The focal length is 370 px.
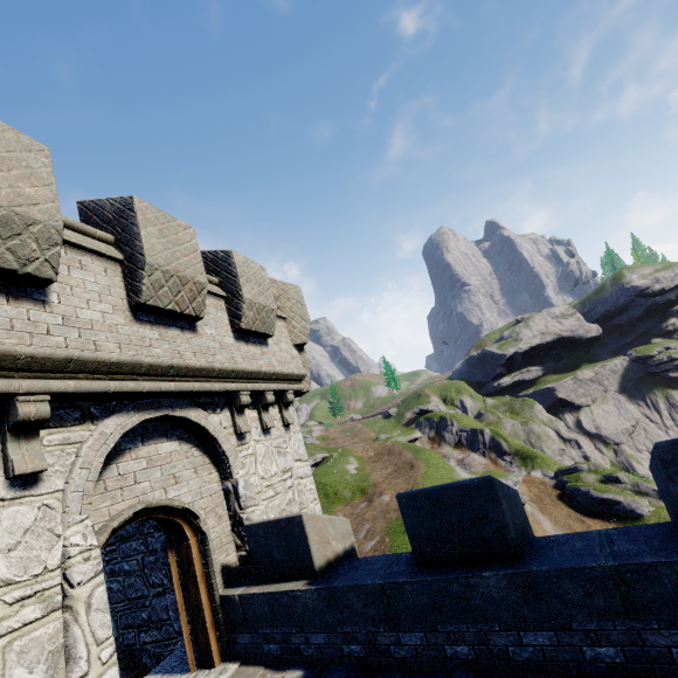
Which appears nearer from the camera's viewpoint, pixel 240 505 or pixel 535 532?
pixel 240 505

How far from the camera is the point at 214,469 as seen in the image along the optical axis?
23.9 ft

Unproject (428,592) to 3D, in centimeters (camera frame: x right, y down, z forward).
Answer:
(110, 313, 445)

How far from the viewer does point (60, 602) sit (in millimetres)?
4104

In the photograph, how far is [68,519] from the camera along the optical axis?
4.44 meters

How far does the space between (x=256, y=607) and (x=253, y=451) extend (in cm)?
299

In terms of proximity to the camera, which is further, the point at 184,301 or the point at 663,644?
the point at 184,301

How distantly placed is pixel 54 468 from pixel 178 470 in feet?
7.36

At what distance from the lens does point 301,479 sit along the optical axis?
9.49 m

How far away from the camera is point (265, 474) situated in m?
8.26

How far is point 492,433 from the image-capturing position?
47.4 meters

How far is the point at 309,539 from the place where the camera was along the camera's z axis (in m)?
5.73

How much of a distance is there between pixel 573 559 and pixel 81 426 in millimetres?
6186

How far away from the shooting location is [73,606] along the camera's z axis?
13.4ft

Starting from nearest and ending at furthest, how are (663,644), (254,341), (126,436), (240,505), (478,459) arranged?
(663,644) → (126,436) → (240,505) → (254,341) → (478,459)

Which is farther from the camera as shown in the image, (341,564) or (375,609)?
(341,564)

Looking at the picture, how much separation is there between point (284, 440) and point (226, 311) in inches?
140

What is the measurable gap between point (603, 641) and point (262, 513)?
5940mm

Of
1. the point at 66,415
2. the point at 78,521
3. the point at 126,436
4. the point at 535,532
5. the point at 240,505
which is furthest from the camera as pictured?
the point at 535,532

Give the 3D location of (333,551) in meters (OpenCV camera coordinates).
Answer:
(-0.08, 3.53, 6.06)

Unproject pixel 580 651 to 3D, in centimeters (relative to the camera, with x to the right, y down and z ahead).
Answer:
(248, 322, 364)

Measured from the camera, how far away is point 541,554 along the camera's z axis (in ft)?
13.7

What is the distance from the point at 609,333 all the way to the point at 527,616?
280ft
